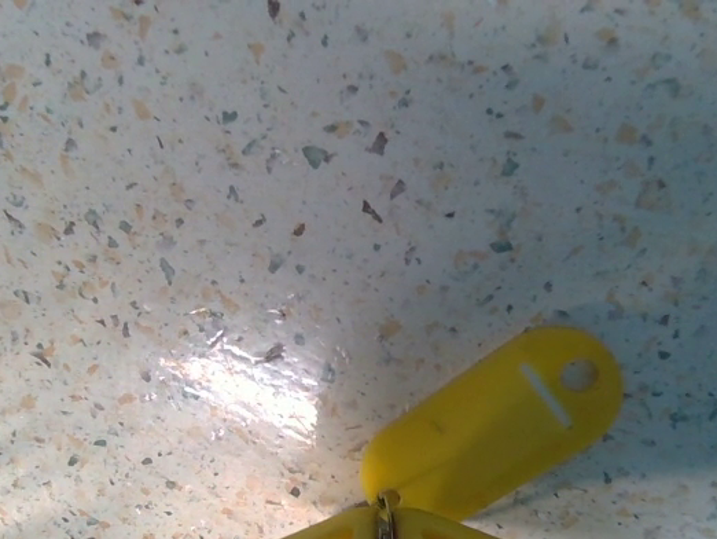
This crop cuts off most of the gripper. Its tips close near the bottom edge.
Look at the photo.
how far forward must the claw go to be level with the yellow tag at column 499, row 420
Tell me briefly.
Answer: Estimated 7 mm.
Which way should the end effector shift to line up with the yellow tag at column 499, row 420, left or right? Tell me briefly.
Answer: Right!
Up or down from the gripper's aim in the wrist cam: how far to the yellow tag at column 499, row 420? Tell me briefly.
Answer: 19 mm up in the wrist view.
